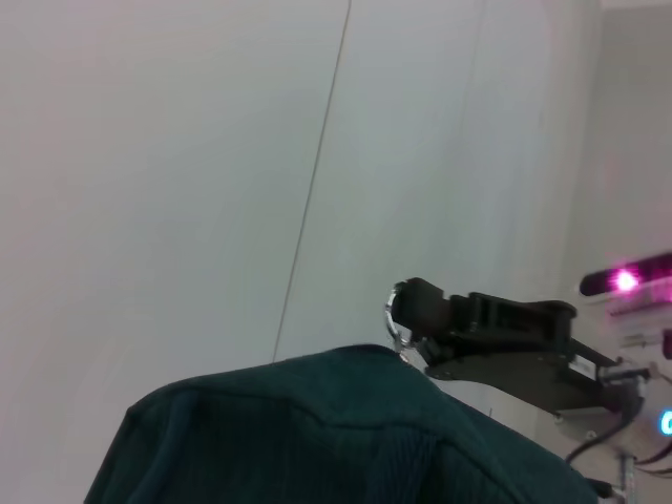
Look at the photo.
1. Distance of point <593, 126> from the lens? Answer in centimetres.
154.0 cm from the camera.
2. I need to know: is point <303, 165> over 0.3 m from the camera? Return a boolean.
True
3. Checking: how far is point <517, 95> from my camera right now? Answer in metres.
I'd say 1.146 m.
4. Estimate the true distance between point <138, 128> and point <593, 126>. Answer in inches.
Best guess: 51.9 in.
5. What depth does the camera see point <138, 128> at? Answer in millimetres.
It's 498 mm away.
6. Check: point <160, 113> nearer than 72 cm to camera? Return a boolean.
True
